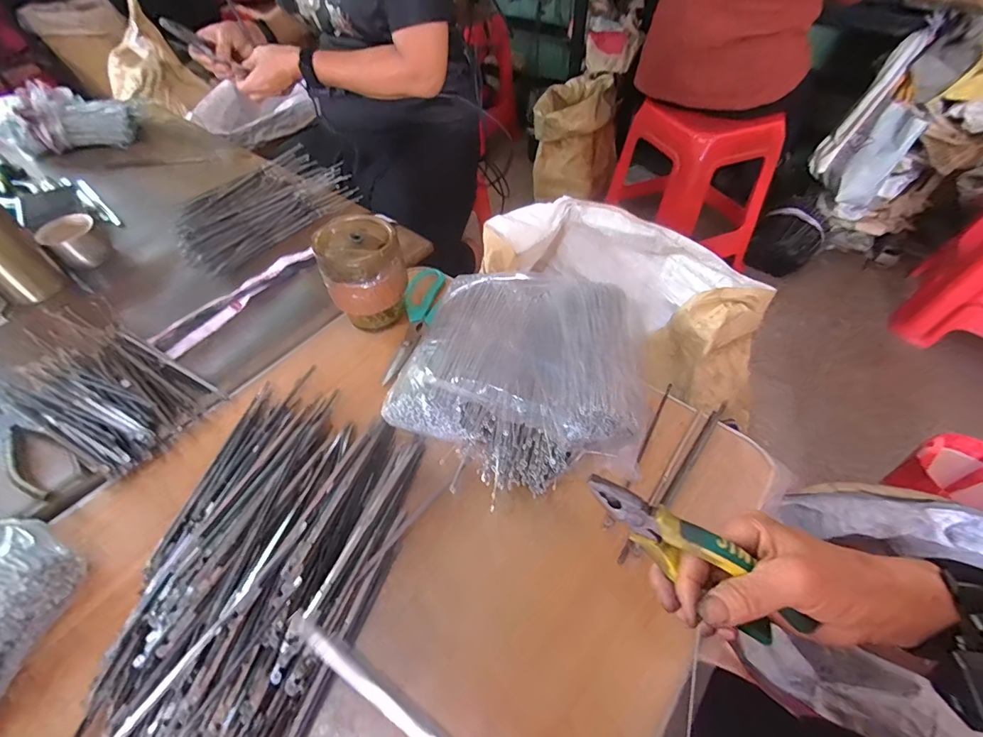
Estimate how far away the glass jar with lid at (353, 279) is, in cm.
47.8
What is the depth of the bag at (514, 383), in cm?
42.9
